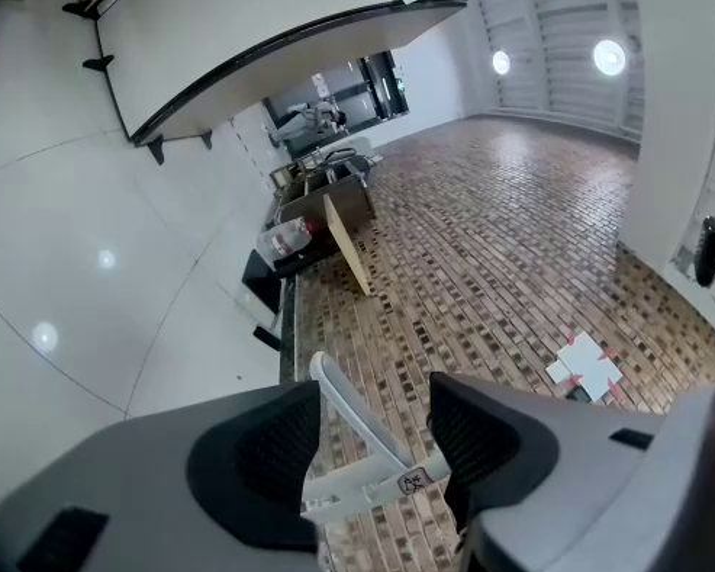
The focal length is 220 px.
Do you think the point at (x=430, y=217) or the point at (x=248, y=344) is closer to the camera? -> The point at (x=248, y=344).
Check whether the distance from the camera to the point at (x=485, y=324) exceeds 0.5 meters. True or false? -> True.
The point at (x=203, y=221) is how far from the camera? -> 1.186 meters.
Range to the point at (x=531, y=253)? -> 1.195 meters.
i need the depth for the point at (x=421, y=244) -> 1.696 meters.
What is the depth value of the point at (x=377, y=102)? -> 4.265 meters.
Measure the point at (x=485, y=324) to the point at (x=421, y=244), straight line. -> 0.861 meters.
